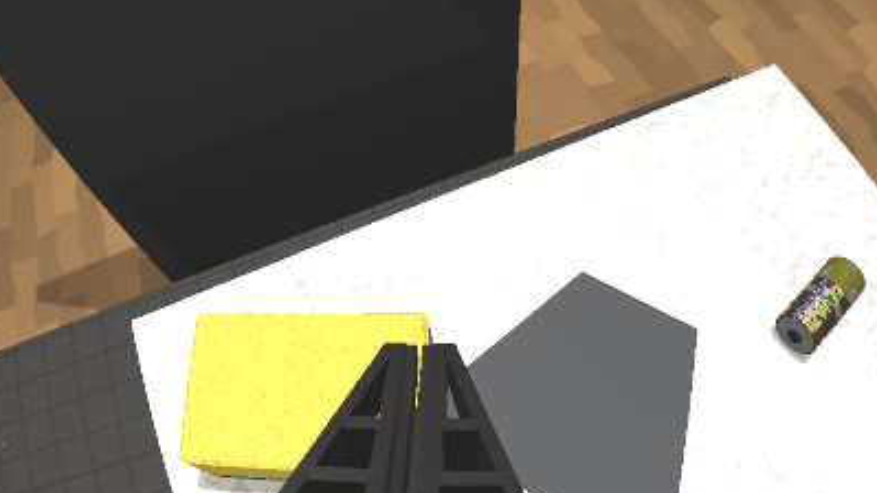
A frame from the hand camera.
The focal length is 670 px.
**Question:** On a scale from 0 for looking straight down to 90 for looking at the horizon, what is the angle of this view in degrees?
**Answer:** Approximately 28 degrees

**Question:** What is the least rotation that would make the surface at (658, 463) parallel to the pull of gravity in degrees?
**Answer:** Approximately 39 degrees

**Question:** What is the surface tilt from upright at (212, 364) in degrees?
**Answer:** Approximately 90 degrees

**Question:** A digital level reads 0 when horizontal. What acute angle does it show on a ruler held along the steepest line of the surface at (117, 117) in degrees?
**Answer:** Approximately 90 degrees

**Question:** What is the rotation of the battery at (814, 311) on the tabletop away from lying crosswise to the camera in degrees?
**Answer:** Approximately 38 degrees

